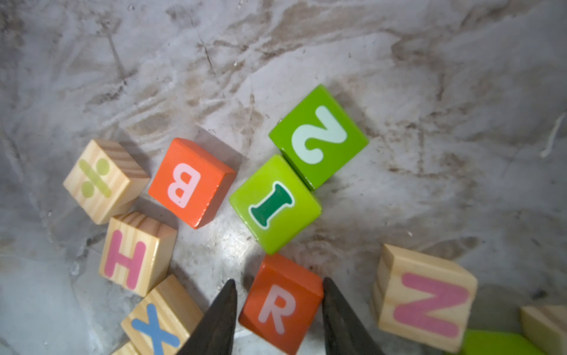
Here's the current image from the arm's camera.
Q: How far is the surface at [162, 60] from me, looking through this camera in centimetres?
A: Around 10.7 cm
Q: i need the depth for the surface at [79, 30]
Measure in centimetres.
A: Around 11.5 cm
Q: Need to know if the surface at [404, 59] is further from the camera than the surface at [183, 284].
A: No
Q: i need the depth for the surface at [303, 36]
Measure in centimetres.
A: Around 9.4 cm
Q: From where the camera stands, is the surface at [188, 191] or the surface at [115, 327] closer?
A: The surface at [188, 191]
